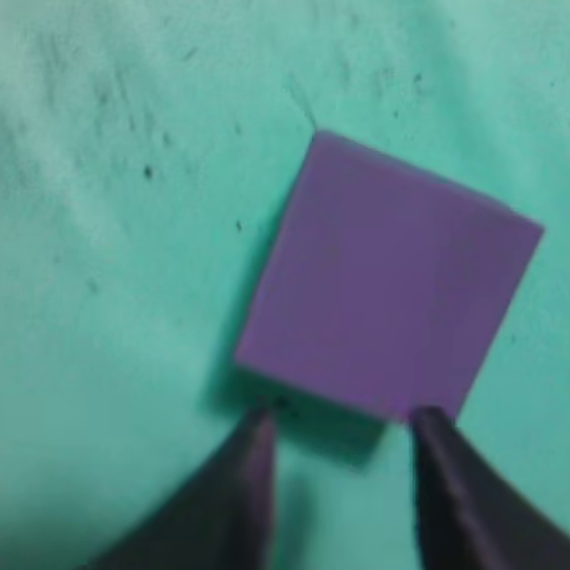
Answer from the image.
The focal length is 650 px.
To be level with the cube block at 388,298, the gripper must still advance 35 millimetres.
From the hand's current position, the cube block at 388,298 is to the right.
